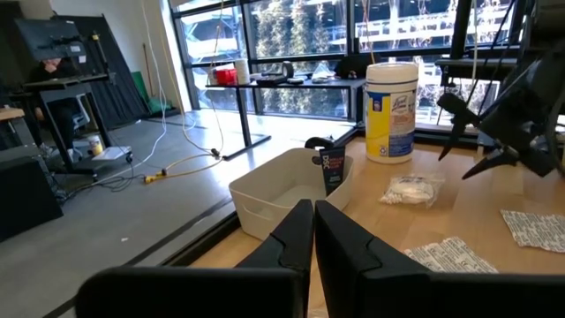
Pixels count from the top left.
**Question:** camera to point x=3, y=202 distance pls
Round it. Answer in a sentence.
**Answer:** It's about 7 ft away.

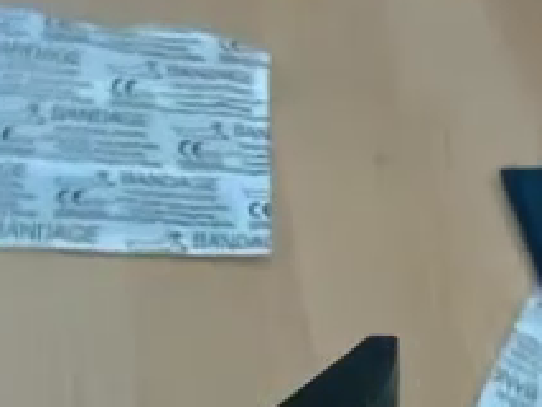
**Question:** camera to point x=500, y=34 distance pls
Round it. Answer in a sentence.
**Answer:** It's about 1 ft away.

